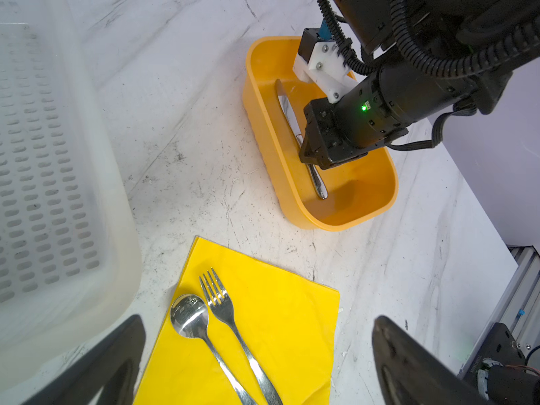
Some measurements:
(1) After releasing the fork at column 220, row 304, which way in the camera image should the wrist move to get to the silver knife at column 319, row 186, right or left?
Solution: right
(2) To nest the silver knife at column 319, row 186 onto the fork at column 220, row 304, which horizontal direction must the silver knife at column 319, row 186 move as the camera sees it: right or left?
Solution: left
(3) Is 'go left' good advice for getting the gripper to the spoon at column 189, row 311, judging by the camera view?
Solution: yes
